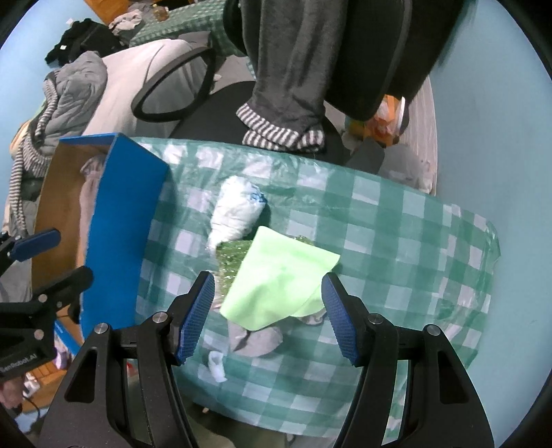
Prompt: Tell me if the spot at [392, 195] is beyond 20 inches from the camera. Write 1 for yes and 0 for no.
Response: 0

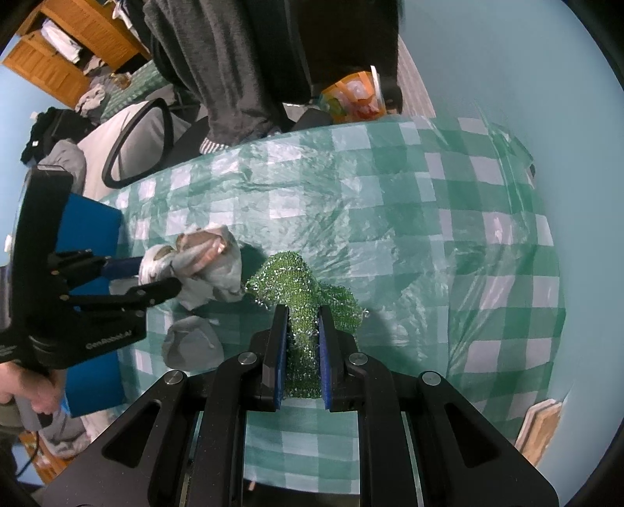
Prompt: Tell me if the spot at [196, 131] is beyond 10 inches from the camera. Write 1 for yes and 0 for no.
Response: 1

